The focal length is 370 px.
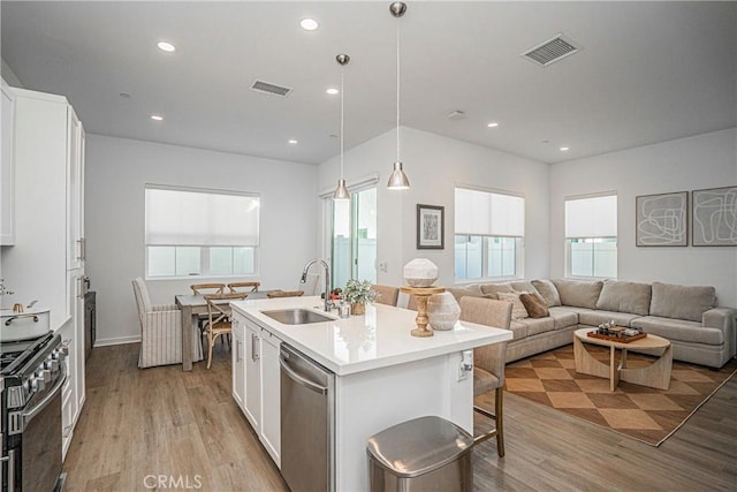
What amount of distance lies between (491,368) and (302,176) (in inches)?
200

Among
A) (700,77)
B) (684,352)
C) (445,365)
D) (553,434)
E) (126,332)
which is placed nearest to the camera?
(445,365)

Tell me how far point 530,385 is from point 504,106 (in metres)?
2.90

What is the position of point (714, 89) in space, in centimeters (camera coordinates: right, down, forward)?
(331, -150, 355)

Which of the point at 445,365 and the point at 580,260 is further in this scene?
the point at 580,260

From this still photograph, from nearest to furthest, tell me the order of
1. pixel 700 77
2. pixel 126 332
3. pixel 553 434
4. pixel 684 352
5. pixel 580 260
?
pixel 553 434 < pixel 700 77 < pixel 684 352 < pixel 126 332 < pixel 580 260

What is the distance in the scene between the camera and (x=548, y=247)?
6.70 meters

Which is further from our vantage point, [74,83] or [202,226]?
[202,226]

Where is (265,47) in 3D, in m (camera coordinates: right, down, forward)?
(-0.78, -1.50, 2.81)

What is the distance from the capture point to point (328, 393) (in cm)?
159

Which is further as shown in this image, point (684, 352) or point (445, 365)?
point (684, 352)

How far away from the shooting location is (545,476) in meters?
2.21

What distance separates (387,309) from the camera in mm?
2949

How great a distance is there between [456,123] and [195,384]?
410 cm

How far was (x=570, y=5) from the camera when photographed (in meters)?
2.33

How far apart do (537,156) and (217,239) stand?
5389 mm

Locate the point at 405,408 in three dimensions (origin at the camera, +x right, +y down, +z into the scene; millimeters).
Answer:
(181, 785, 1795)

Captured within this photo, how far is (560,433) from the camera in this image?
107 inches

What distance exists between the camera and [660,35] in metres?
2.63

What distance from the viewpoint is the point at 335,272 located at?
6375 millimetres

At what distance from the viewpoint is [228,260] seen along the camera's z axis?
608 cm

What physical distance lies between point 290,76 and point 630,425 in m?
3.97

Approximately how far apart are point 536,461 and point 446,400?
38.4 inches
